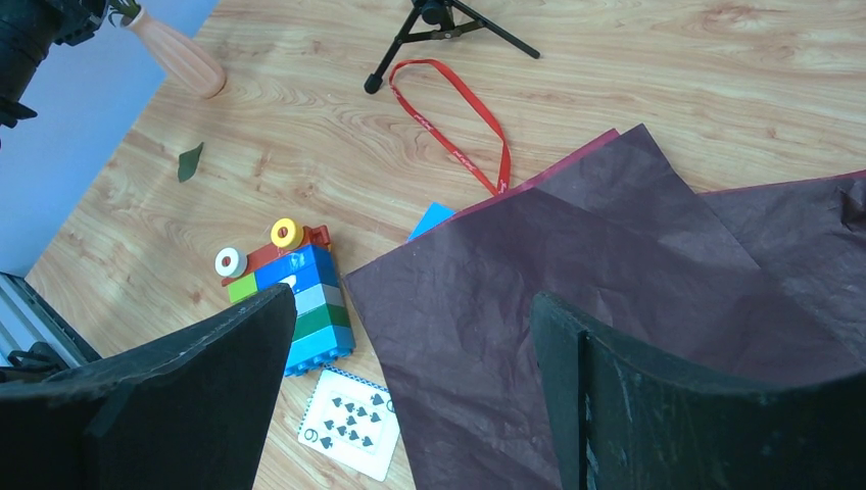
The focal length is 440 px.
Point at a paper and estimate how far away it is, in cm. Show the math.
Location: (350, 428)
Edge pixels: (339, 461), (370, 382)
Size in pixels = √((370 - 339)² + (461 - 382)²) = 85 px
Real size ≈ 6.6 cm
Depth = focal length × real size / size in pixels = 440 × 6.6 / 85 = 34.2 cm
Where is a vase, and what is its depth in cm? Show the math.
Location: (188, 63)
Edge pixels: (161, 66), (188, 36)
Size in pixels = √((188 - 161)² + (66 - 36)²) = 40 px
Real size ≈ 5.2 cm
Depth = focal length × real size / size in pixels = 440 × 5.2 / 40 = 57.2 cm
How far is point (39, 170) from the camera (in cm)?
66.0
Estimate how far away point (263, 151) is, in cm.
53.5
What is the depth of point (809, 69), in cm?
33.0
